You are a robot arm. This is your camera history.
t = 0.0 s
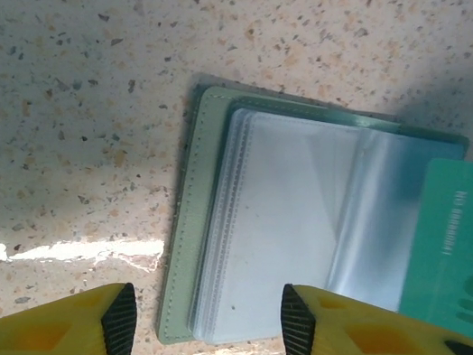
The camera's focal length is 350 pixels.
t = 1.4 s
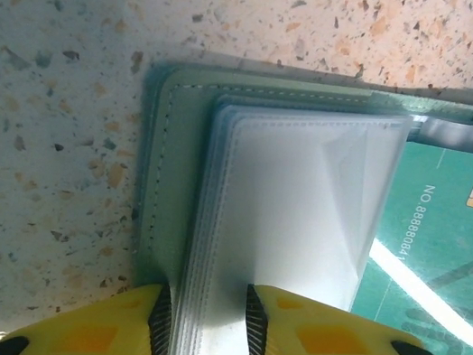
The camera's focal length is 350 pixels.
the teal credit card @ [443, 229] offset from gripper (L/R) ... 73mm right.
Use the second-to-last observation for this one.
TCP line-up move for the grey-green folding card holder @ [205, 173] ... 1mm left and 12mm up.
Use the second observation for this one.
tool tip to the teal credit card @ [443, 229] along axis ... 23mm.
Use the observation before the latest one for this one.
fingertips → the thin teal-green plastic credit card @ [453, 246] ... 109mm.
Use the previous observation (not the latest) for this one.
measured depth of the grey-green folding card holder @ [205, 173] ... 134mm.
